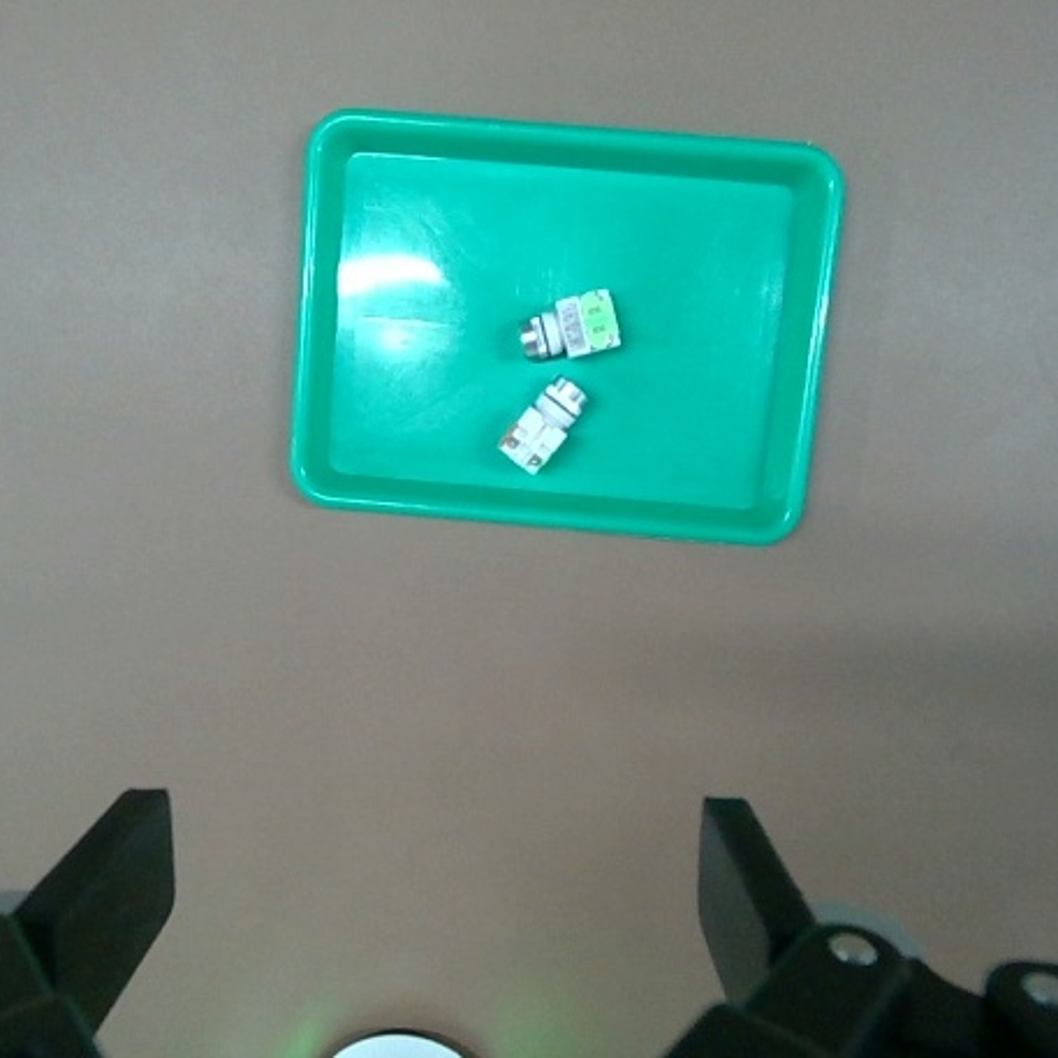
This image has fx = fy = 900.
Q: For my lab report, what is the width of the green tray?
A: Around 33.5cm
Q: Camera distance of the green tray?
A: Around 58.9cm
